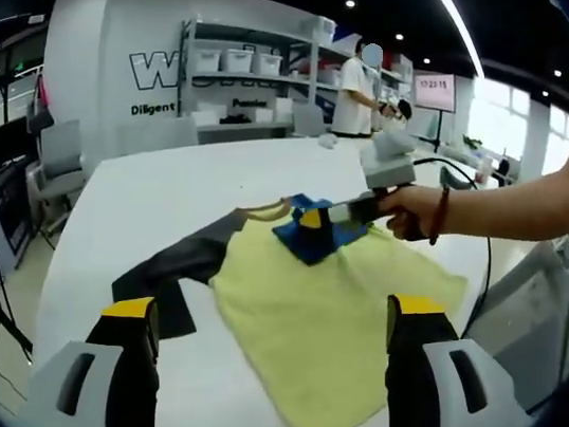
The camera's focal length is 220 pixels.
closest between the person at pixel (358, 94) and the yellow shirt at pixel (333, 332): yellow shirt
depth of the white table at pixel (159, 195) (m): 0.51
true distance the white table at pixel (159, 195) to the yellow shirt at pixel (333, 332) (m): 0.51
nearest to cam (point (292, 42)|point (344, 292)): point (344, 292)
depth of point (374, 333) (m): 0.24
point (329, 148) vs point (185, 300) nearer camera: point (185, 300)
